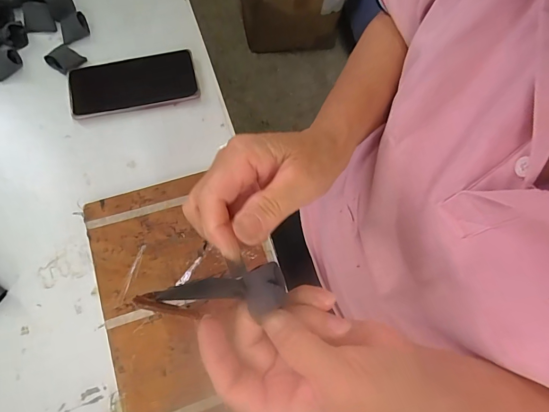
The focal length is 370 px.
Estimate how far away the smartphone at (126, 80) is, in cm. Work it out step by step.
Edges: (69, 95), (195, 73)
True size across the view ≈ 16.6 cm
Size in pixels = √((195 − 69)² + (95 − 73)²) = 128 px
Distance from the camera = focal length × true size / size in pixels = 370 × 16.6 / 128 = 48.0 cm
